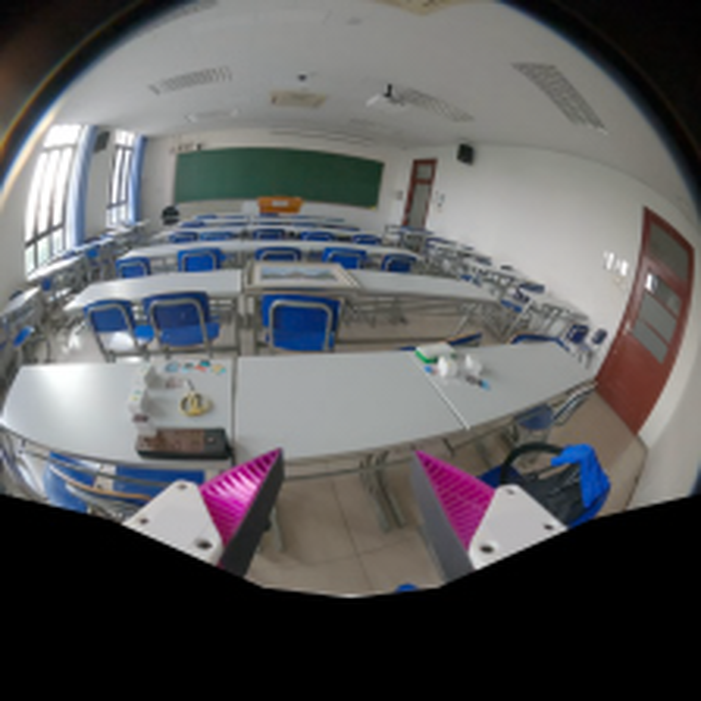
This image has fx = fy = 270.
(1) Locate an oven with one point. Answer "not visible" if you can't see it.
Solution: not visible
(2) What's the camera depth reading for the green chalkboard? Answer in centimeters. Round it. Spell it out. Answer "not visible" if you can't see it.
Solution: five hundred eighty-six centimetres
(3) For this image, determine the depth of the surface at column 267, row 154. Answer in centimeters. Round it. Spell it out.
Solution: five hundred forty centimetres
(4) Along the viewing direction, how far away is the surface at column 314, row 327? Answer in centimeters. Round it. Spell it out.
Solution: one hundred thirty-five centimetres
